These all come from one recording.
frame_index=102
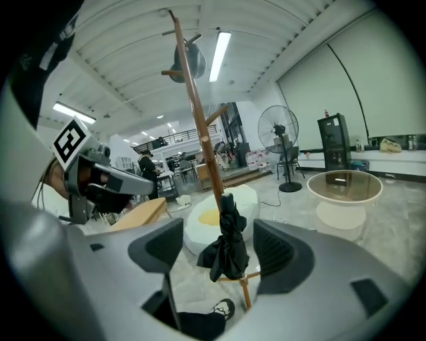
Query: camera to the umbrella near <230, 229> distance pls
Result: Its depth is about 23cm.
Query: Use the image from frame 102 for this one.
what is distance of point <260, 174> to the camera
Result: It's roughly 269cm from the lens.
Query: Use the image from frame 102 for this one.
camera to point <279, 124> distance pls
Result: 136cm or so.
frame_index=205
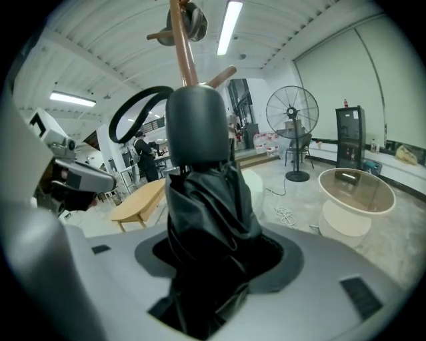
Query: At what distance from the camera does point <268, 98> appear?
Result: It's about 271cm away.
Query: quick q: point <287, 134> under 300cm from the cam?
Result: yes
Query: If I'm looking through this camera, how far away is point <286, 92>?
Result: Approximately 102cm.
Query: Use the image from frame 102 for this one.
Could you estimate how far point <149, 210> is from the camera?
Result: That's 106cm.
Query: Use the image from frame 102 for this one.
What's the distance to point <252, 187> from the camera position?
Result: Close to 218cm.
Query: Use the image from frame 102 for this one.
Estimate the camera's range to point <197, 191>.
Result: Point <197, 191> sits about 309cm away.
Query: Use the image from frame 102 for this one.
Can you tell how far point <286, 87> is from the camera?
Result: Somewhere near 183cm.
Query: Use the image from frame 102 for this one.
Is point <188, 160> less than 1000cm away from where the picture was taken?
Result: yes
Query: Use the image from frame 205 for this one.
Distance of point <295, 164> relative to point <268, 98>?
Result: They're about 252cm apart.
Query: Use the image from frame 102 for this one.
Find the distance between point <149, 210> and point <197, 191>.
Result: 206cm or so.
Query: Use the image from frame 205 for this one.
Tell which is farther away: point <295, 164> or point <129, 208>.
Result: Point <295, 164> is more distant.
